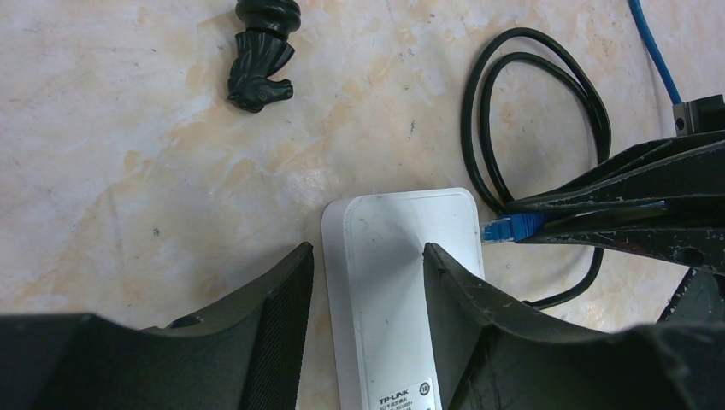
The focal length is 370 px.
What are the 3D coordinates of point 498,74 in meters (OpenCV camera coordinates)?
(0.075, -0.076, 0.213)

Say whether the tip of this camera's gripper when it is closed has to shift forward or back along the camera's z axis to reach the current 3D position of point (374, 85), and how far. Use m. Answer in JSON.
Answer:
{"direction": "forward", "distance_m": 0.026}

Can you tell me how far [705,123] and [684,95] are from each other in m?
0.228

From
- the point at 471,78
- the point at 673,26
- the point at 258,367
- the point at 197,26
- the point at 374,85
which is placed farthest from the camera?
the point at 673,26

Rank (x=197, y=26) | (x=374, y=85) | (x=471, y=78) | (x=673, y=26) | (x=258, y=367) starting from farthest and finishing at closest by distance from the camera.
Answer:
(x=673, y=26) → (x=471, y=78) → (x=374, y=85) → (x=197, y=26) → (x=258, y=367)

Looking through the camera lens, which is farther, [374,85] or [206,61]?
[374,85]

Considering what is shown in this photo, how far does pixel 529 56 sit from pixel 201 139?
198 millimetres

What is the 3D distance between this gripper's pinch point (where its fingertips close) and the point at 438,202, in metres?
0.038

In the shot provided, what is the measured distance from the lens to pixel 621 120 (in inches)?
11.21

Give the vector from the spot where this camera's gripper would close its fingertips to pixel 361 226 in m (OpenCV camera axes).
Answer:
(-0.003, -0.011, -0.008)

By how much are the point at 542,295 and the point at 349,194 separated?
14.2 centimetres

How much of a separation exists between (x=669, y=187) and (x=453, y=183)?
0.090 m

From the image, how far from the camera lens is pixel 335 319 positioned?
0.151 metres

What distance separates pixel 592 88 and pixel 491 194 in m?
0.130

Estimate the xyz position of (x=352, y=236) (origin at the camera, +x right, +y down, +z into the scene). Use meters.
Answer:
(-0.006, 0.012, 0.140)

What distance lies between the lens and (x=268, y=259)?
0.146 metres

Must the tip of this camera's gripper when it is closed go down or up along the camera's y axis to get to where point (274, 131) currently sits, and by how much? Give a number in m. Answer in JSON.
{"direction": "up", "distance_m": 0.049}

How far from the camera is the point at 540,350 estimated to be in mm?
47

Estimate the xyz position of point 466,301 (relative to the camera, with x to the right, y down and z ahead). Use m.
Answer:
(0.023, 0.023, 0.087)

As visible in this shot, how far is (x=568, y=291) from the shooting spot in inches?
8.62

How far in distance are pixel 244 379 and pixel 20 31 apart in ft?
0.427

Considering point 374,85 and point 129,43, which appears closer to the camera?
point 129,43

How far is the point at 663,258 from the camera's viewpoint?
0.150 meters

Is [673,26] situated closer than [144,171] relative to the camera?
No

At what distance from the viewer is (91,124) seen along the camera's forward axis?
0.395 feet

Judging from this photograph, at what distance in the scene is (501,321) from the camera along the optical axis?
0.072m

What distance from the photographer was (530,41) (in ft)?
0.774
